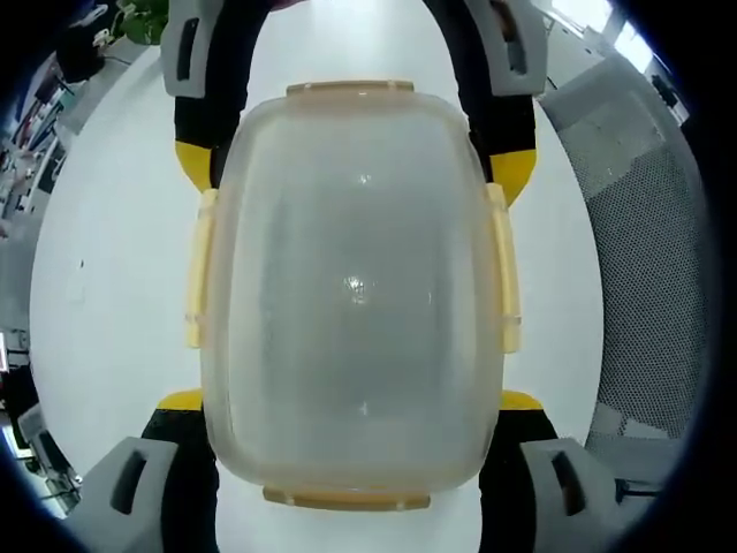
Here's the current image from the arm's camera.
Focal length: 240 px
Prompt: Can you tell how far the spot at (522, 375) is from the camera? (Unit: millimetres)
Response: About 132 mm

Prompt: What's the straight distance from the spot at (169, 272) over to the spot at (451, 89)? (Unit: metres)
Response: About 0.307 m

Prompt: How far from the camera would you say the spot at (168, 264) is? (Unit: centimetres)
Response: About 15.3 cm

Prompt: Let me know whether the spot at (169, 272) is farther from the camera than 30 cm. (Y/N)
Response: N

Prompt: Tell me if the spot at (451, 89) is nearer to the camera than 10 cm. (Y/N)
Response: N

